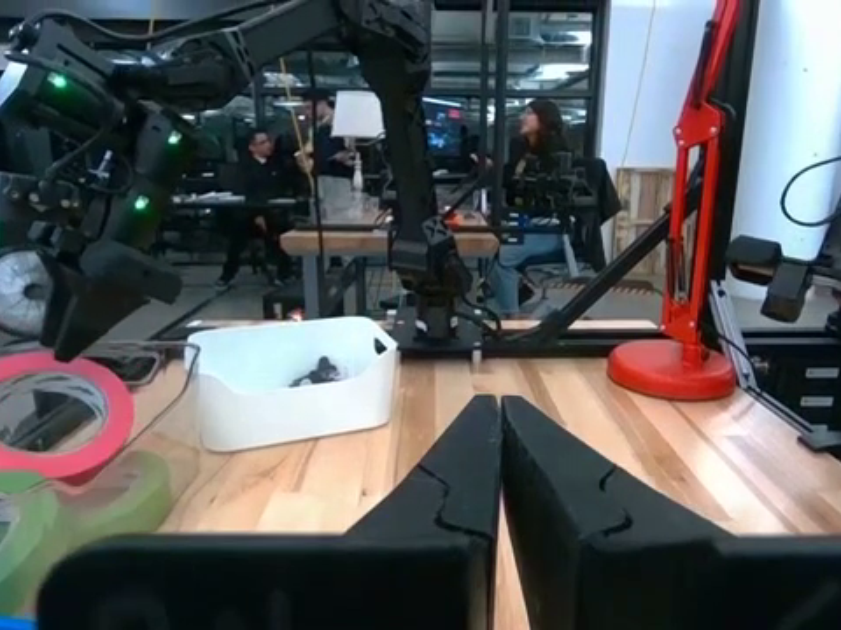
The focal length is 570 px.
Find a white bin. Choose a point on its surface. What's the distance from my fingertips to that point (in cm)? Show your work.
Where the fingertips would meet: at (501, 420), depth ≈ 11.0 cm
White bin: at (260, 412), depth ≈ 51.3 cm
Forward = object depth - fingertip depth = 51.3 - 11.0 = 40.3 cm
Right of the fingertips ≈ -18.1 cm
Down from the fingertips ≈ 6.4 cm
Distance = √(forward² + right² + down²) = √(40.3² + (-18.1)² + 6.4²) = 44.6 cm
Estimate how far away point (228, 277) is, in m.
4.39
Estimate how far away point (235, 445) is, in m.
0.52
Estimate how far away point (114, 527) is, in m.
0.38
